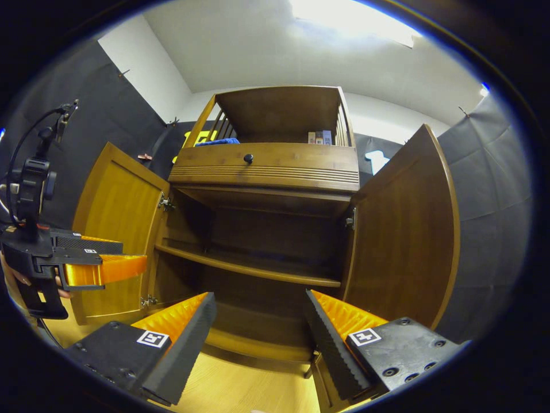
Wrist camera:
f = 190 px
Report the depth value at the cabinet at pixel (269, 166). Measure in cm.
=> 47.4
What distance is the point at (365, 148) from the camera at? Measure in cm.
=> 106.4
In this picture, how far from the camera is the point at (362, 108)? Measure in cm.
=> 162.3
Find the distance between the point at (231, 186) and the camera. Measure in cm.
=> 48.6
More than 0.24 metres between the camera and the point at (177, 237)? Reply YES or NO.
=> YES
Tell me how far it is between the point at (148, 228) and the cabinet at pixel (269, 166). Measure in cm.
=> 40.5
